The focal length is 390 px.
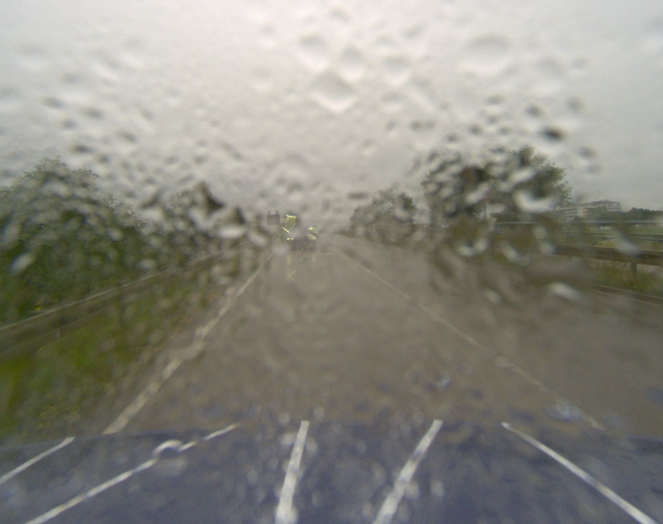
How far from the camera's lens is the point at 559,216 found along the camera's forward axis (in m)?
22.7

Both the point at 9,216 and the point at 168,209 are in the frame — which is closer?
the point at 9,216

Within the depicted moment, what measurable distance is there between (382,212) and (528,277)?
2102 inches

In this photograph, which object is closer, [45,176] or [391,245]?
[45,176]

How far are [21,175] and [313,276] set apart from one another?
31.1 ft

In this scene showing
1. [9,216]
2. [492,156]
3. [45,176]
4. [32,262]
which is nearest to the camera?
[32,262]

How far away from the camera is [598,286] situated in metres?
8.88

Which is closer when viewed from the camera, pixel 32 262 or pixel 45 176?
pixel 32 262

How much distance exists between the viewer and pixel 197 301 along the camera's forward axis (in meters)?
8.77

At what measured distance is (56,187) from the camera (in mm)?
11157

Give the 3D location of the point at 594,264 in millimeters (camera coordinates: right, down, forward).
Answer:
(6027, 14, 9542)

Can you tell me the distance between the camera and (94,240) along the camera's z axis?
416 inches

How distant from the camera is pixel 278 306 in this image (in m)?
7.92

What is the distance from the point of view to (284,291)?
9529 mm

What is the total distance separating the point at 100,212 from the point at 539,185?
21003 millimetres

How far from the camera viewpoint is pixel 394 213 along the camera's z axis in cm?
5159

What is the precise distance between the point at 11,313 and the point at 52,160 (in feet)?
16.7

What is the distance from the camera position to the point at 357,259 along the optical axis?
17388 millimetres

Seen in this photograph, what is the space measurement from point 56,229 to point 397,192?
45406mm

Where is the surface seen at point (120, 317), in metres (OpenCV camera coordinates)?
(-2.75, 0.71, 5.02)

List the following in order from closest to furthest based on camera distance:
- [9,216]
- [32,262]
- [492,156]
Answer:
[32,262] → [9,216] → [492,156]

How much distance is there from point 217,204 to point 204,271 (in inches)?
782

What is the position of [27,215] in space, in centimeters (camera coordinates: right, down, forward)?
(-853, -129, 1039)
